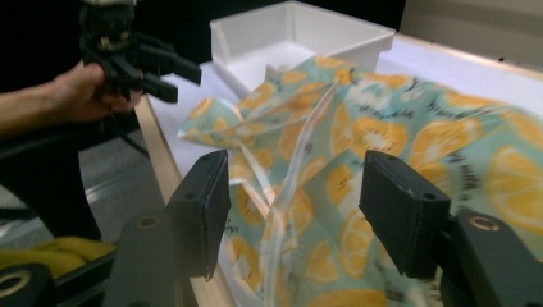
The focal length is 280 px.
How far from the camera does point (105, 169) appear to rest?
1505 mm

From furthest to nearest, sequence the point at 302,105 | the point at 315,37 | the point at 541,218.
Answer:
the point at 315,37
the point at 302,105
the point at 541,218

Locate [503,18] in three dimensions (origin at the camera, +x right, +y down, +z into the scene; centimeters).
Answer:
(105.4, -61.0, 125.2)

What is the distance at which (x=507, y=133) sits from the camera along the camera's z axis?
113 mm

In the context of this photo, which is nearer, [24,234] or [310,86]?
[310,86]

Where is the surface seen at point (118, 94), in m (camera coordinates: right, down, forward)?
(-0.199, -0.077, 0.362)

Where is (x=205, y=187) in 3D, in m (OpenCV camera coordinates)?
(-0.018, 0.009, 0.076)

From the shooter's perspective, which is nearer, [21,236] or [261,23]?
[261,23]

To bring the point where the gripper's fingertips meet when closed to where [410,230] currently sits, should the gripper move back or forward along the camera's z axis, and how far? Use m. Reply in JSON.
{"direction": "back", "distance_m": 0.038}

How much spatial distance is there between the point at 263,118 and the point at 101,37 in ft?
0.74

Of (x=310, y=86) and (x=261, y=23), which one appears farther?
(x=261, y=23)

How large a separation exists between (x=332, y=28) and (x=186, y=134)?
1.170ft

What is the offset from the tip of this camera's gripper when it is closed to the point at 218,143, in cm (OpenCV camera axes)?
(-6.1, -1.6, 16.4)

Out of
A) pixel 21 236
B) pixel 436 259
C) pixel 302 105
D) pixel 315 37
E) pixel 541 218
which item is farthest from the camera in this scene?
pixel 21 236

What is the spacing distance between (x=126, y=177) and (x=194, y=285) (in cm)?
137.7

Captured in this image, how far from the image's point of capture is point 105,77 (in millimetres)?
311

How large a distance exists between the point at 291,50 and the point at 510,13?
1.27 meters

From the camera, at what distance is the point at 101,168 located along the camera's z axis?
4.972ft

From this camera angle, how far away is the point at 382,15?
1.22 metres

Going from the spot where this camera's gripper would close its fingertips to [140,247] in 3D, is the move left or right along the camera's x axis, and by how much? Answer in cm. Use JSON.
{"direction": "left", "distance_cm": 3.6}

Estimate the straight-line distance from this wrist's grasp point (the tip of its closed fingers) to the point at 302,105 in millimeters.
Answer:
155

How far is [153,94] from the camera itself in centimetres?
30.4

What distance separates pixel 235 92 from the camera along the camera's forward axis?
18.87 inches

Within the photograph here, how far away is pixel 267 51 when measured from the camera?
603 mm

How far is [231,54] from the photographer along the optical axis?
58.3 cm

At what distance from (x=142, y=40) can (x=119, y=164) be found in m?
1.36

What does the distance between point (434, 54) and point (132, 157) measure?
150.6 cm
